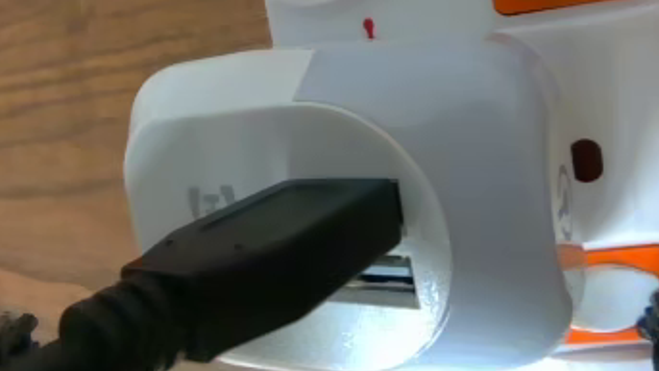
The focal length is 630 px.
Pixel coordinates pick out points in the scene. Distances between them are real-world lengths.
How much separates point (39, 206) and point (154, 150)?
134mm

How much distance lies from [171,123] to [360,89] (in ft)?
0.098

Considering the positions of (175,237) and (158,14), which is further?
(158,14)

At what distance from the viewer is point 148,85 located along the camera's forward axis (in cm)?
9.7

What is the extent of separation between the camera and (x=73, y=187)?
0.195 m

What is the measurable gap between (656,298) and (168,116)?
0.258 feet

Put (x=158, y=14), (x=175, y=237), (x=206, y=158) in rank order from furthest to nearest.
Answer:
(x=158, y=14), (x=206, y=158), (x=175, y=237)

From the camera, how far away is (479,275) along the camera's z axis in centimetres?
7.3

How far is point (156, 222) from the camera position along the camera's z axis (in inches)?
3.81

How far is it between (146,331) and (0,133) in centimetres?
18.7

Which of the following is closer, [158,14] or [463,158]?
[463,158]

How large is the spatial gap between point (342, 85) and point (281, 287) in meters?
0.031

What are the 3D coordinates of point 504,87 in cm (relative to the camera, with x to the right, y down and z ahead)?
(2.1, -1.2, 7.3)

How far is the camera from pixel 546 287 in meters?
0.074

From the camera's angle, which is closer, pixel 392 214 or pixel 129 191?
pixel 392 214

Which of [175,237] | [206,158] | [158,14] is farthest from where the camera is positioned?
[158,14]

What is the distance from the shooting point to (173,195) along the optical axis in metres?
0.093

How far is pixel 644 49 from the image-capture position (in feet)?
0.294

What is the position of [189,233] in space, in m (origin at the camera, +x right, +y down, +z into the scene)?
(-0.014, 0.005, 0.063)

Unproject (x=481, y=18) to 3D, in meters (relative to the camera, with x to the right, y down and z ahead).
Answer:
(0.023, -0.026, 0.094)

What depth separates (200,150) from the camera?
0.286ft

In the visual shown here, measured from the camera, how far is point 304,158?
0.078 metres

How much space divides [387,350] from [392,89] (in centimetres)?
3.3
